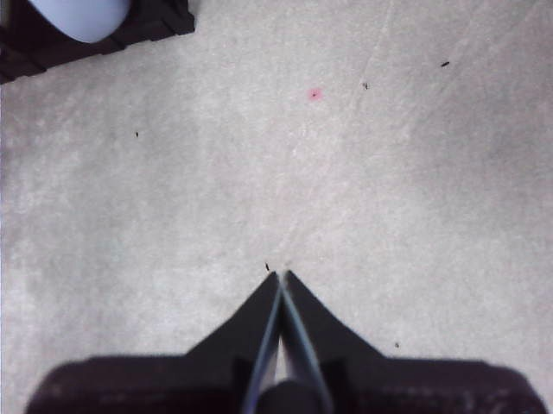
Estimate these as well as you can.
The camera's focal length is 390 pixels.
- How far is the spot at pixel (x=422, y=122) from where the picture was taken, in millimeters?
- 260 mm
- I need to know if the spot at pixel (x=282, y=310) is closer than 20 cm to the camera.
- yes
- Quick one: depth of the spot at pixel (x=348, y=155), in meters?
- 0.27 m
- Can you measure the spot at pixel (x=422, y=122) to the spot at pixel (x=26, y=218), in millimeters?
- 362 mm
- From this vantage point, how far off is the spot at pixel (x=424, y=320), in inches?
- 10 in
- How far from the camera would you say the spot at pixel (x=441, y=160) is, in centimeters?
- 25 cm
